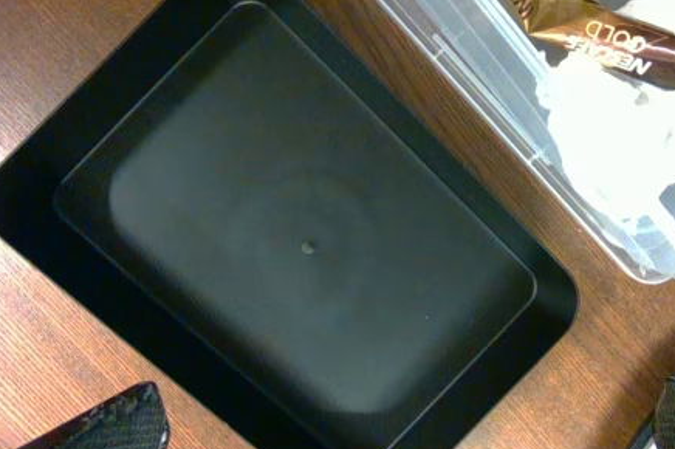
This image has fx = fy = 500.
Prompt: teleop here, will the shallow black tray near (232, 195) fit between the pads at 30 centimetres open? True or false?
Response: true

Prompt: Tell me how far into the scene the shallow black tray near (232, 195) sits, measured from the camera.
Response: 11.5 inches

